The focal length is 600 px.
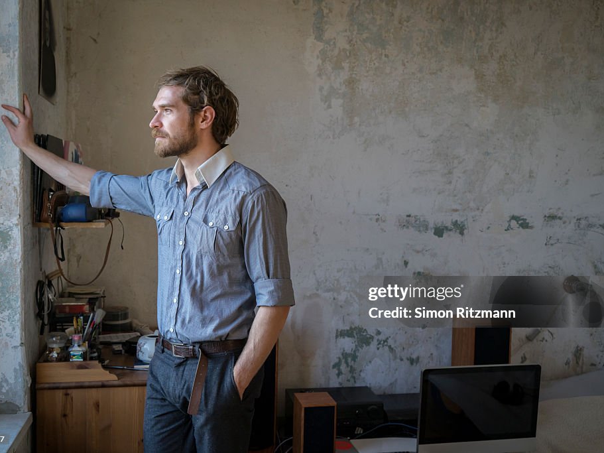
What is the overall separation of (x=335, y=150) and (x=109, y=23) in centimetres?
137

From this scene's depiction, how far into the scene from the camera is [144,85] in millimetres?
3145

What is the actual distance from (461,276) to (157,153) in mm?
2252

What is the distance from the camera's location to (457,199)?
3.56 m

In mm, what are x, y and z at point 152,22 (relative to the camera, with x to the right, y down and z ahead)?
(-782, -1070, 3140)

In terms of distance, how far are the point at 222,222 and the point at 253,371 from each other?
473mm

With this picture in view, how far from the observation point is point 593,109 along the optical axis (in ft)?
12.2

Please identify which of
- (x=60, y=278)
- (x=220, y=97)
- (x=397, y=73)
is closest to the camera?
(x=220, y=97)

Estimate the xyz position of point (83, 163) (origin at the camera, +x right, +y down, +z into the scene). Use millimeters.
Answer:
(-1115, -321, 3049)

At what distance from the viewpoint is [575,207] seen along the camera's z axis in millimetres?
3725

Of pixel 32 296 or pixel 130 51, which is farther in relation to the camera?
pixel 130 51

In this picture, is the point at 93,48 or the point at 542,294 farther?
the point at 542,294

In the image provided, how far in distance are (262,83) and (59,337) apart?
5.49 feet

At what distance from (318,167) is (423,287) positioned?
3.14 feet

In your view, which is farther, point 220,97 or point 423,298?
point 423,298

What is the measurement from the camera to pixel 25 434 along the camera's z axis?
2199 millimetres

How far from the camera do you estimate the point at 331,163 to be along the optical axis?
3384mm

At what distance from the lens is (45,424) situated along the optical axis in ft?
7.75

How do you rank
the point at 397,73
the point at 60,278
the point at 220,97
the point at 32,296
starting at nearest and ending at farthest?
the point at 220,97, the point at 32,296, the point at 60,278, the point at 397,73

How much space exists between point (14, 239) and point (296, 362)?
5.86ft

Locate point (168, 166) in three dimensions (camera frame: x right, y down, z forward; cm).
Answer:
(-71, -32, 320)

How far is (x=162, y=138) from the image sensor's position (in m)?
1.93

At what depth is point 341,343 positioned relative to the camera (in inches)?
138
